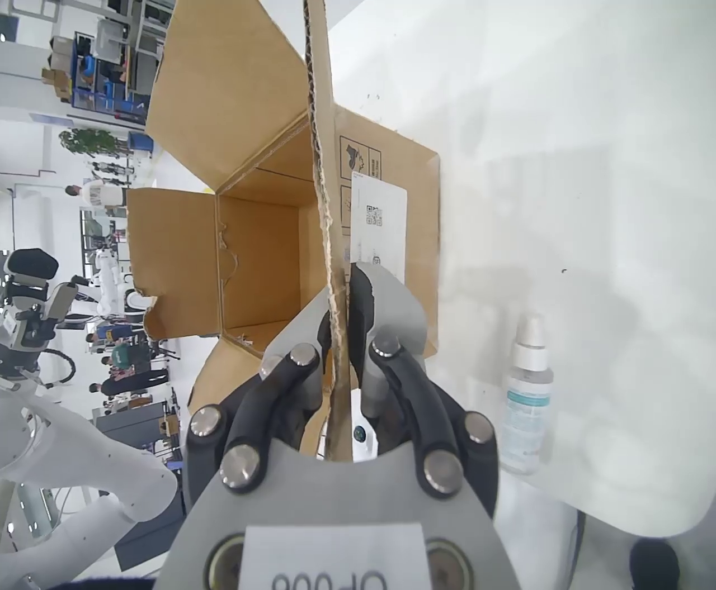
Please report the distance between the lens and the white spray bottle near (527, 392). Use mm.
221 millimetres
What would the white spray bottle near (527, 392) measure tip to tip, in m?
0.14 metres
